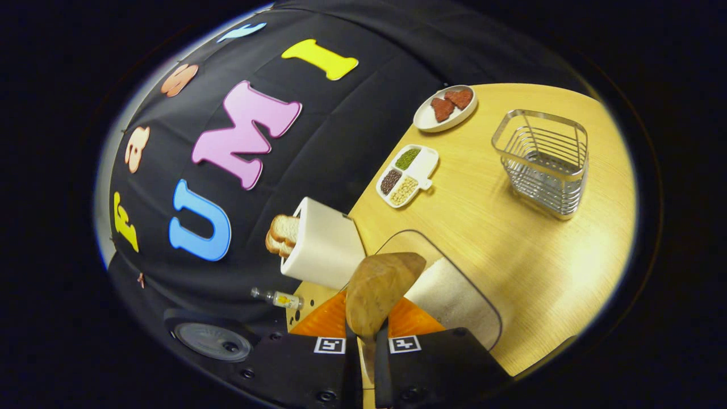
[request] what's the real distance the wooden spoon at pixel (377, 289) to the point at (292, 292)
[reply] 750 millimetres
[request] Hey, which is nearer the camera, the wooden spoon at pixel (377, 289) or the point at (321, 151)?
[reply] The wooden spoon at pixel (377, 289)
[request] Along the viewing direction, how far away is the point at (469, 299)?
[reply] 166 millimetres
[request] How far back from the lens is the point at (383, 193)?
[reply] 437 millimetres
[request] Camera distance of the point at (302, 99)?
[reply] 484 millimetres
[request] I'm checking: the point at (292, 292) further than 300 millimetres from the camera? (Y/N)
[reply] Y
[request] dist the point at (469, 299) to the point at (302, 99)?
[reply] 710 millimetres
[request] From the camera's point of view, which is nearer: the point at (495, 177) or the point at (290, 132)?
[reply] The point at (495, 177)
